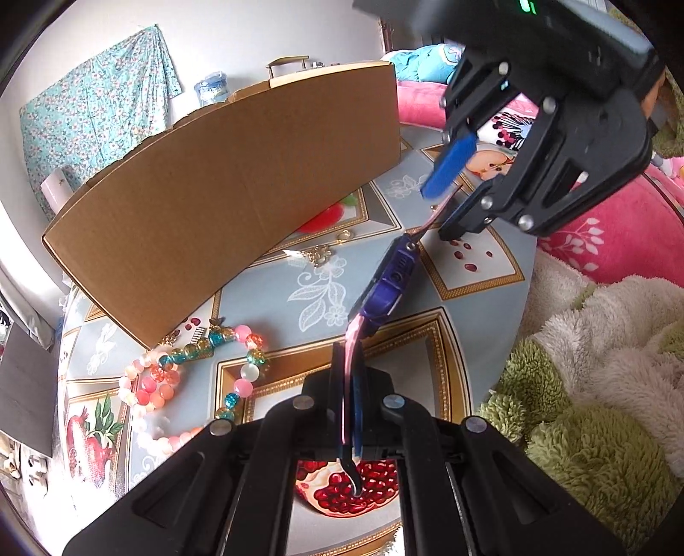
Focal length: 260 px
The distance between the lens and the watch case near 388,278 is 11.8 cm.
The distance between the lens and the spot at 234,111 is 12.5 cm.
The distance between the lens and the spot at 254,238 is 18.5 cm.
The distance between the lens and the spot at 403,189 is 22.1 cm.
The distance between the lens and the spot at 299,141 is 17.5 cm.
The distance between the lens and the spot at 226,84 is 131.4 cm.
